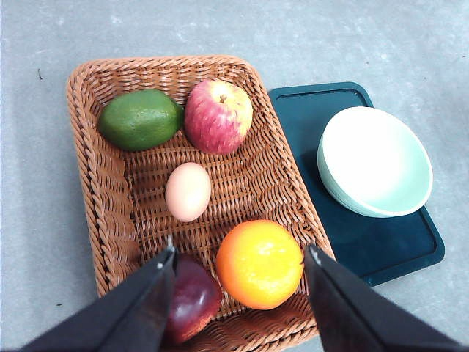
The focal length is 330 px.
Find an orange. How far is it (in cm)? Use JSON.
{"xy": [259, 257], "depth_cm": 28.3}
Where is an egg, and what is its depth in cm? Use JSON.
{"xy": [187, 192], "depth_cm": 31.3}
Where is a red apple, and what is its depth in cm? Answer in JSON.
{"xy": [218, 108], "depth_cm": 32.2}
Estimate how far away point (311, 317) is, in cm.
28.1
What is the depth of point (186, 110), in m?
0.34
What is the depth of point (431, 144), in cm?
49.8
